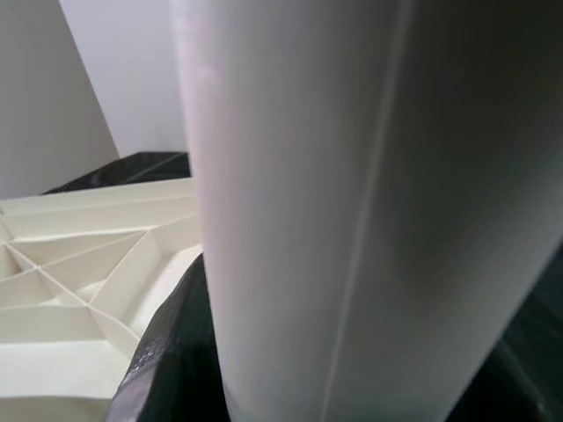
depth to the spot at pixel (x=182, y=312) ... 6.4 centimetres.
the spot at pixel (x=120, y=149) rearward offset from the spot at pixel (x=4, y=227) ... 45.8 centimetres.
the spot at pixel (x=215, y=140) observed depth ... 5.2 centimetres.
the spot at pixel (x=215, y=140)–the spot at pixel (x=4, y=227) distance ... 51.4 centimetres.
